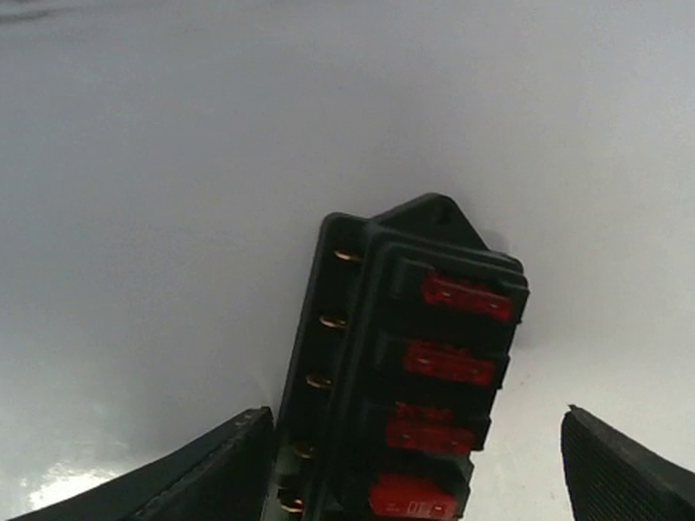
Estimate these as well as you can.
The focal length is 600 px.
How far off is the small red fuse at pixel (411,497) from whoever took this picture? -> ~5.4 inches
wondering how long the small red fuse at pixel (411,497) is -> ~0.8 inches
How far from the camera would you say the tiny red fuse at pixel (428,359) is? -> ~5.2 inches
